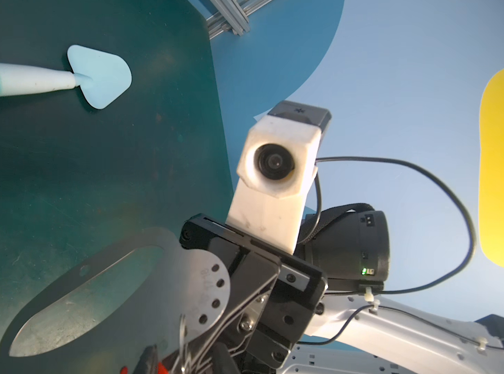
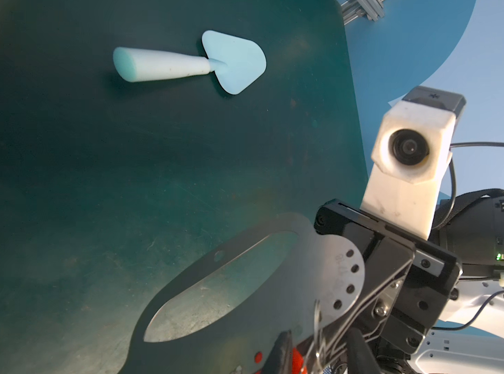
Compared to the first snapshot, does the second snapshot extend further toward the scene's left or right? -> Left.
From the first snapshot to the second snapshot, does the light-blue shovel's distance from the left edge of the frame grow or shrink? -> Grow.
